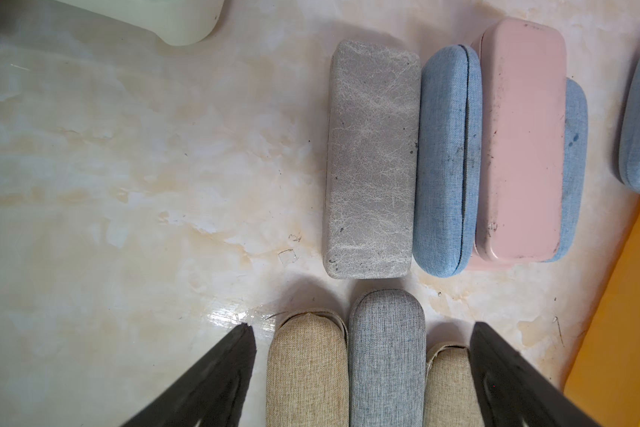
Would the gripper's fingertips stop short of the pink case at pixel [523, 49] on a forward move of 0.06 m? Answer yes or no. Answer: Yes.
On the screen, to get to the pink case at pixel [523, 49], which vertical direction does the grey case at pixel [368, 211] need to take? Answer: Up.
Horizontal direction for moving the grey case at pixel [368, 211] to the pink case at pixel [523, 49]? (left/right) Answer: Right.
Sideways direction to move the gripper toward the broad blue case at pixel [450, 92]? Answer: Right.
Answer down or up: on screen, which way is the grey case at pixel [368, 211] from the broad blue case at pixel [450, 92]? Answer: Down.
